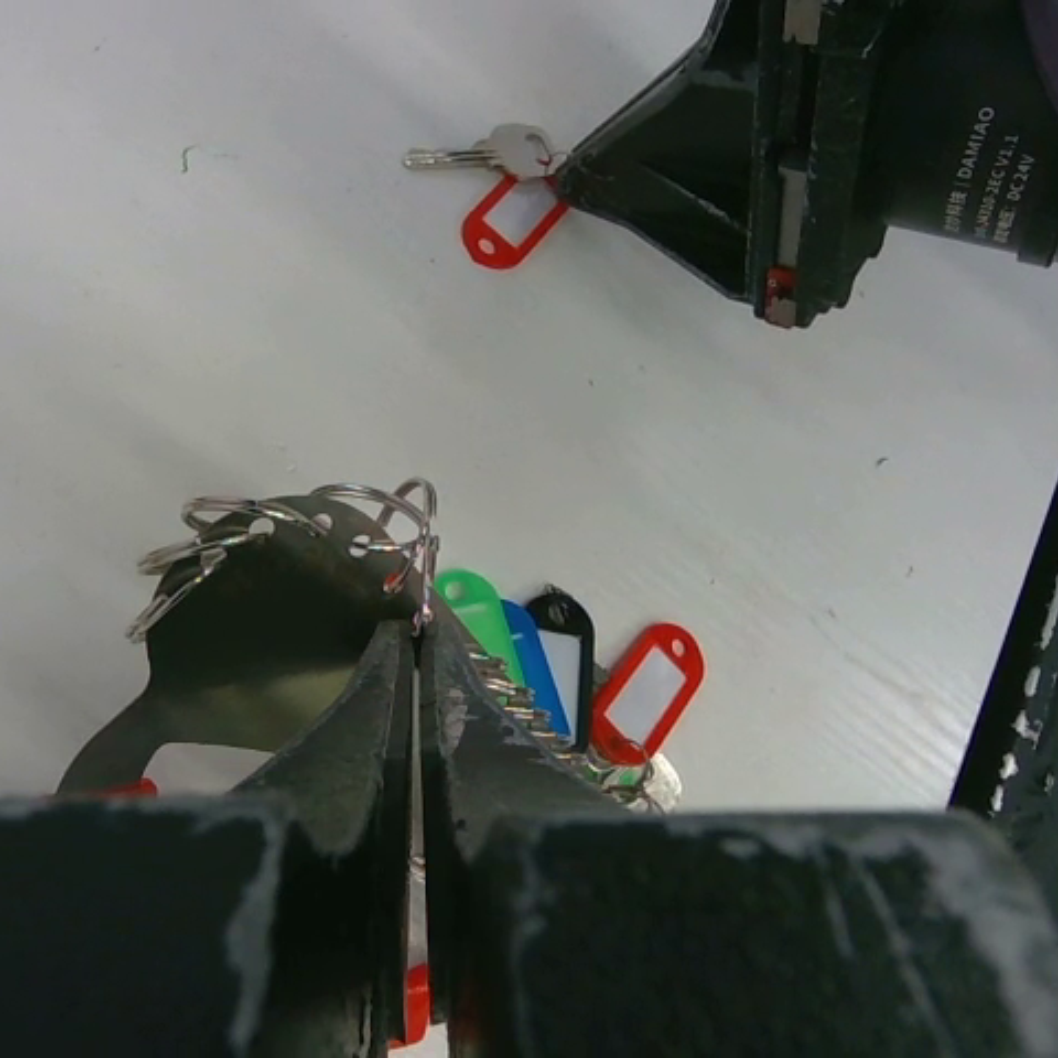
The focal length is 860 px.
Judging by the image, how wide do you think the red-tagged key seen at (x=653, y=682) is? (in mm) Leave out the unit.
23
